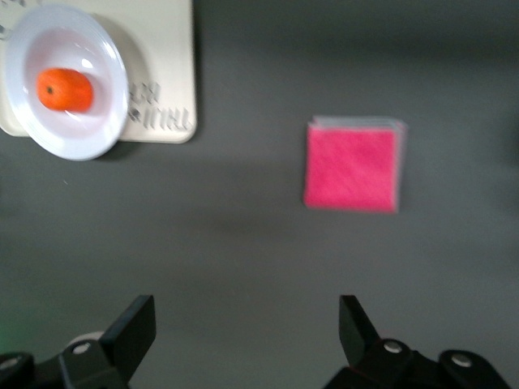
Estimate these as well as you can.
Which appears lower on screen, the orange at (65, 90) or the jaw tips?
the jaw tips
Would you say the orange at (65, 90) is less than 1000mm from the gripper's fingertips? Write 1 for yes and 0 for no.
1
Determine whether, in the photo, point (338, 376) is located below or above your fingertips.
below
